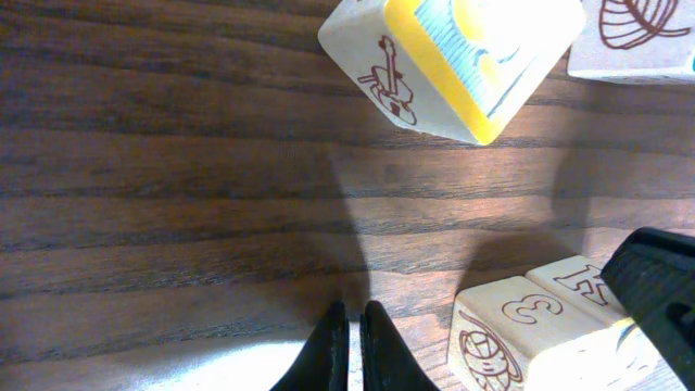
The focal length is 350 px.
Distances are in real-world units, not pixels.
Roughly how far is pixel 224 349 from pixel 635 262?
107 millimetres

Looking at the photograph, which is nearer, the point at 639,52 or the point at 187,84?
the point at 187,84

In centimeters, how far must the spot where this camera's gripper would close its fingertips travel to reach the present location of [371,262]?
1.7

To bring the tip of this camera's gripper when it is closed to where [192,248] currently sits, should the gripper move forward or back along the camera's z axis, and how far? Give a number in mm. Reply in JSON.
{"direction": "back", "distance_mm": 20}

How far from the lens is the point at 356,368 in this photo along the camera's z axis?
0.104 m

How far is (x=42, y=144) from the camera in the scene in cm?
6.0

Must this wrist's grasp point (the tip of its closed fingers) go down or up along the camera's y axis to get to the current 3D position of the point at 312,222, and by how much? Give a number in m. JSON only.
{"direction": "up", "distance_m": 0.027}

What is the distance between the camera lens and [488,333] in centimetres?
9.8

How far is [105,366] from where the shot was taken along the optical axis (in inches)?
2.96

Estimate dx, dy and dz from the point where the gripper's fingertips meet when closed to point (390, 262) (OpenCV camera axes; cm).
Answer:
(1.2, -1.5, 0.2)

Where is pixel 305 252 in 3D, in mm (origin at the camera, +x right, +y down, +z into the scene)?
(-11, 14, 86)

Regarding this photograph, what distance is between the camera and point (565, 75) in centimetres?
10.4

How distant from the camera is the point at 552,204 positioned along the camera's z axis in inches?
4.66

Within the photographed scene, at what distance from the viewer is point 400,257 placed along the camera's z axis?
9.9 centimetres

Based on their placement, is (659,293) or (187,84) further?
(659,293)

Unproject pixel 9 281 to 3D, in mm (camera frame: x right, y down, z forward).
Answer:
(-62, 16, 64)

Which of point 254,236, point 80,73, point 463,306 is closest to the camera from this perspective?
point 80,73

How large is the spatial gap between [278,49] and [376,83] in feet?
0.069

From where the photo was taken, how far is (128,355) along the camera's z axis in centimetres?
7.6

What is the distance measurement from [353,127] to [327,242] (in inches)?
1.14

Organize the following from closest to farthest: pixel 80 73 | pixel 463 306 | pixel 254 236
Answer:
pixel 80 73
pixel 254 236
pixel 463 306

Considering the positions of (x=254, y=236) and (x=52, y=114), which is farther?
(x=254, y=236)

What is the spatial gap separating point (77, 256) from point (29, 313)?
0.014 m

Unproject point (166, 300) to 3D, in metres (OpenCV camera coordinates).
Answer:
(-0.040, 0.023, 0.076)

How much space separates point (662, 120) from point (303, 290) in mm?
145

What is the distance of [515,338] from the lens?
0.092 meters

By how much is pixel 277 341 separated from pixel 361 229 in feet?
0.118
